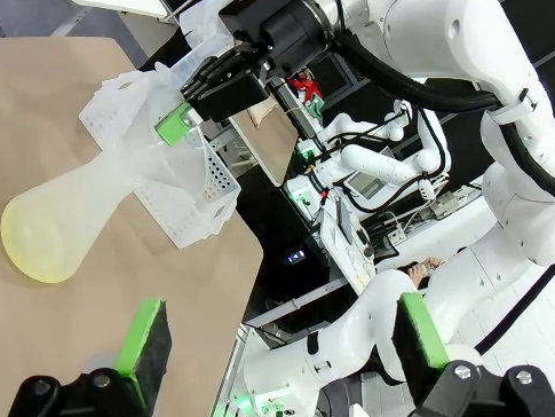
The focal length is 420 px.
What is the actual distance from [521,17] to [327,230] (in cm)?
348.3

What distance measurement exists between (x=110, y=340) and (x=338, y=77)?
171.83 inches

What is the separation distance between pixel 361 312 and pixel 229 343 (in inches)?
11.62

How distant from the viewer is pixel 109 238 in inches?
20.27

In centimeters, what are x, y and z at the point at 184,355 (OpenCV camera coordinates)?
(-12.4, 19.8, 52.5)

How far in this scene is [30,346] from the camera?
1.081 ft

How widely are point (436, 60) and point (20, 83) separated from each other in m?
0.532

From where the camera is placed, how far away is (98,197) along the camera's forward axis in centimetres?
34.8

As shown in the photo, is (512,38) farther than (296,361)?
No

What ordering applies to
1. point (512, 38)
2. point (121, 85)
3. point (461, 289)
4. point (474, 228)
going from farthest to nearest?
point (474, 228), point (461, 289), point (121, 85), point (512, 38)

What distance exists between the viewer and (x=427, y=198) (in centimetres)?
270.4

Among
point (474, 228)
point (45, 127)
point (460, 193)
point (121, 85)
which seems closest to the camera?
point (45, 127)

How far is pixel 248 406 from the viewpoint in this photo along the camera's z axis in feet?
2.559

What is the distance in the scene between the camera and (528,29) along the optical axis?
353.5 centimetres

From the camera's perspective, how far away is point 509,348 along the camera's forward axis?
2.412m

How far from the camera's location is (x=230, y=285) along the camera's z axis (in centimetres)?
72.8

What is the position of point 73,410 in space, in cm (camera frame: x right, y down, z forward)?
(-5.2, 5.2, 8.9)

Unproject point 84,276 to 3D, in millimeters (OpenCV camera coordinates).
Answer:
(-224, 81, 442)

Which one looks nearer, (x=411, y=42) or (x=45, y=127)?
(x=411, y=42)

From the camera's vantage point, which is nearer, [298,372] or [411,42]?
[411,42]

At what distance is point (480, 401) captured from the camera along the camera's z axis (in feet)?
0.299

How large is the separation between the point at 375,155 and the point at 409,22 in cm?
142.6

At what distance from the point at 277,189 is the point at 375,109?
286.6 cm
